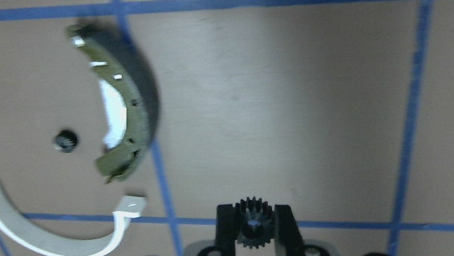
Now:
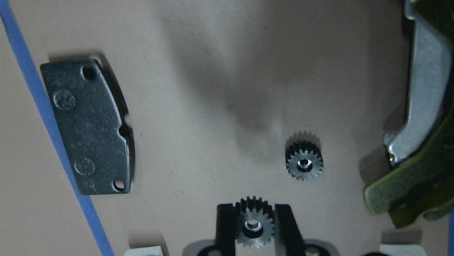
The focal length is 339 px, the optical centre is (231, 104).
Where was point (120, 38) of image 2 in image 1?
out of view
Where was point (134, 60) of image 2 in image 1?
out of view
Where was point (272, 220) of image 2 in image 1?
on the gripper
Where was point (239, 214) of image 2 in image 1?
on the gripper
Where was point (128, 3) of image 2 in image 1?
out of view
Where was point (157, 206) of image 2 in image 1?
out of view
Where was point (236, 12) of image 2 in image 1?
out of view
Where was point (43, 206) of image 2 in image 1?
out of view
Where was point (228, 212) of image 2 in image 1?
on the gripper
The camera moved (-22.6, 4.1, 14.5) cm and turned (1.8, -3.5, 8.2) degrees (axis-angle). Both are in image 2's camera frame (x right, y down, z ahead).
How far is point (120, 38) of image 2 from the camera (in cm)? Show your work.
In image 1: out of view, so can't triangulate
Depth by eye ≈ 19.3 cm
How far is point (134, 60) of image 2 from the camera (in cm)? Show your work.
In image 1: out of view, so can't triangulate
Depth by eye ≈ 19.8 cm
